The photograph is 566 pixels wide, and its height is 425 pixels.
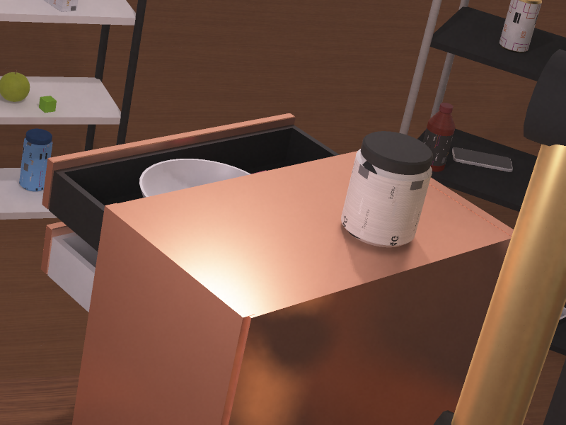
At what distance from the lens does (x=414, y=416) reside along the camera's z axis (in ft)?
5.448

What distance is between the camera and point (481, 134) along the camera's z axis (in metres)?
4.301

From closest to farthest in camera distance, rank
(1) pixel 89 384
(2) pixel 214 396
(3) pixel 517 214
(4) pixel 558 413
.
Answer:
1. (2) pixel 214 396
2. (1) pixel 89 384
3. (4) pixel 558 413
4. (3) pixel 517 214

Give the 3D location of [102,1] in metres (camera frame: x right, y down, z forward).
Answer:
(-0.414, -0.484, 3.224)

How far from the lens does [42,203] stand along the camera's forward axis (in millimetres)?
1633

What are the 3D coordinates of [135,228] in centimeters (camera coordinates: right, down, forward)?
(-15.4, 1.7, 146.5)

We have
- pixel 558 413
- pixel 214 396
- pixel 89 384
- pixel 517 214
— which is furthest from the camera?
pixel 517 214

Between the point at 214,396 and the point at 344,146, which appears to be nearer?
the point at 214,396

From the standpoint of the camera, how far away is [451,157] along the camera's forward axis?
3.313 m

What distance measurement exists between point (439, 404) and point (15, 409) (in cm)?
51.2

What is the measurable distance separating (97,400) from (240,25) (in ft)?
10.701

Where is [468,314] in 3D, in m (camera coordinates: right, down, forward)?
(0.215, 0.118, 1.630)

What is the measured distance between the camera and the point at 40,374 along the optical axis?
2.799 m

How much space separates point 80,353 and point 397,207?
4.967 ft

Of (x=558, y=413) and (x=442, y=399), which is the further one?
(x=558, y=413)

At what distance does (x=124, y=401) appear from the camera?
1.538 meters

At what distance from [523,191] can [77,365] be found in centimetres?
109.7

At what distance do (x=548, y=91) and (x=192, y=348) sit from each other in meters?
0.439

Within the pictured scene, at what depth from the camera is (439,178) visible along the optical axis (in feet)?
10.502

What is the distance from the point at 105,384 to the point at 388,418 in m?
0.327

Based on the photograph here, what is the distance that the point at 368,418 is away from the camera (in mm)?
1592

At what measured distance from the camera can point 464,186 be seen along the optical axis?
10.450ft

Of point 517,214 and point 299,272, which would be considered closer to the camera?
point 299,272
